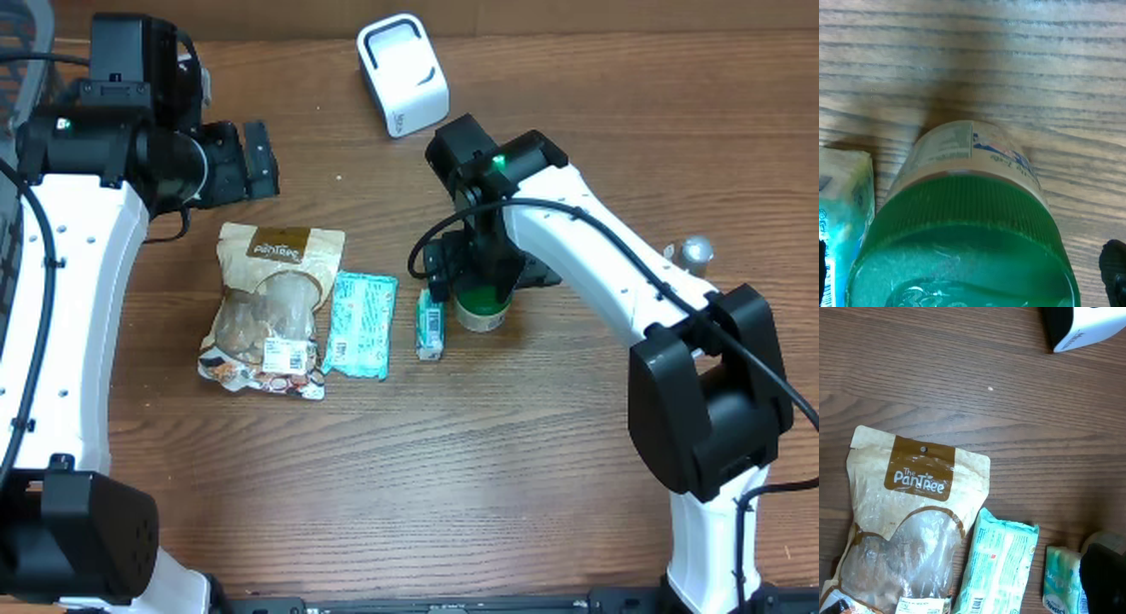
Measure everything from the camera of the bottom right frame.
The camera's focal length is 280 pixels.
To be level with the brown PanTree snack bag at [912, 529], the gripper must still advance 15.1 centimetres.
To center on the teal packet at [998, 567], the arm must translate right.
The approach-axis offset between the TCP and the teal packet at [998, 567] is 15.3 centimetres.
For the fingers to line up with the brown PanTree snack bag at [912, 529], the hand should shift 2.2 centimetres left.
